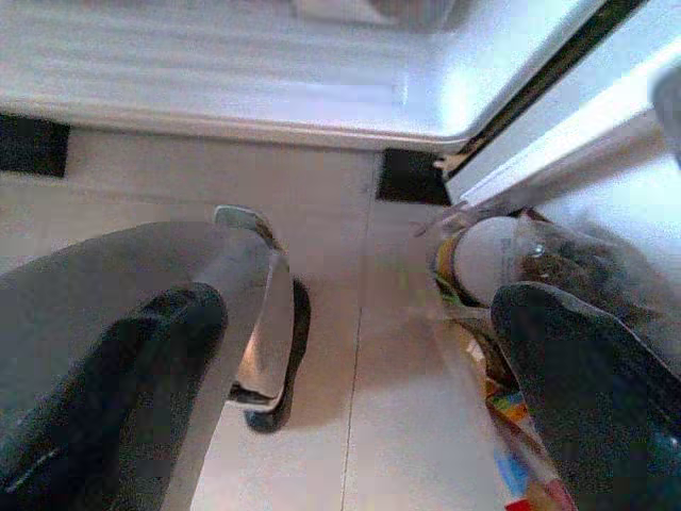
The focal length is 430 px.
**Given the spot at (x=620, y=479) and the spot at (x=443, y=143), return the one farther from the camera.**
the spot at (x=443, y=143)

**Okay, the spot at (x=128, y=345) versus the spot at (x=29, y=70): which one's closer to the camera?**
the spot at (x=128, y=345)

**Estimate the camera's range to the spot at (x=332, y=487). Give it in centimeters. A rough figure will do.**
56 centimetres

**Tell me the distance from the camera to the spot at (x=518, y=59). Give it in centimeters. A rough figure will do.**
34 centimetres

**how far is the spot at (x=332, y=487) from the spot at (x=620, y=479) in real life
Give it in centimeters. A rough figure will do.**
57 centimetres

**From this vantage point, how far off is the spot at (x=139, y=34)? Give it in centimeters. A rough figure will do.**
44 centimetres

